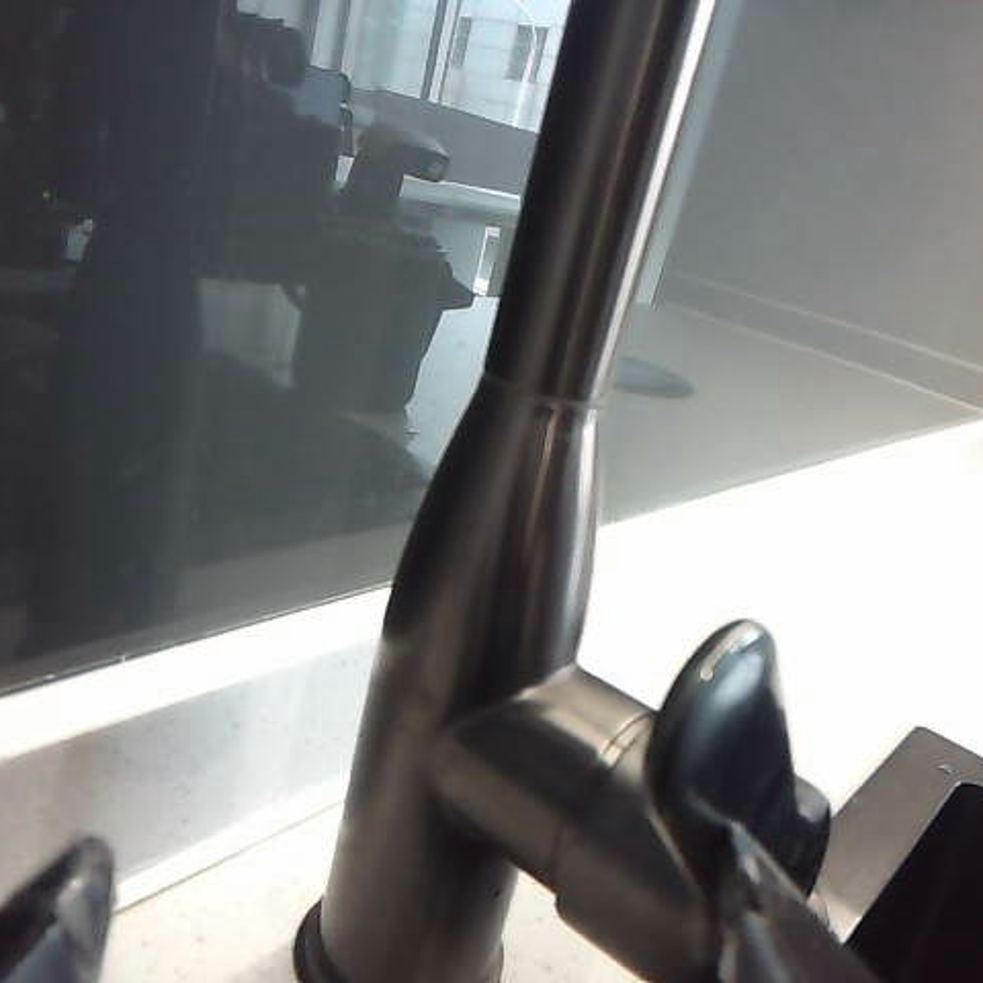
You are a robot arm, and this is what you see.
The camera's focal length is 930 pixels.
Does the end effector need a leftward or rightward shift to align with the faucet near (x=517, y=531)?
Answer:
Right.
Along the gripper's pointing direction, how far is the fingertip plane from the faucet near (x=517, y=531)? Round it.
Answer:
0.08 m.
